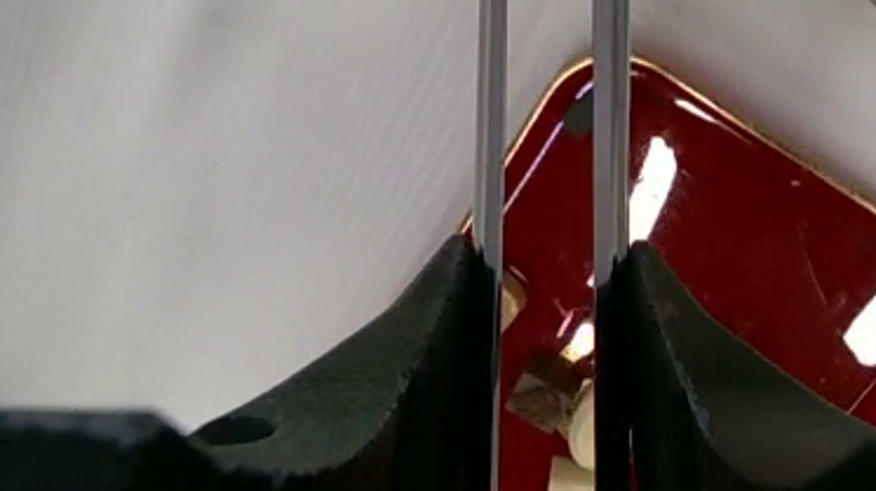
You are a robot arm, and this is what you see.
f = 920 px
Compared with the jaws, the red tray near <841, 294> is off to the right.
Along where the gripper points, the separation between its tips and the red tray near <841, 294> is 3.6 inches.
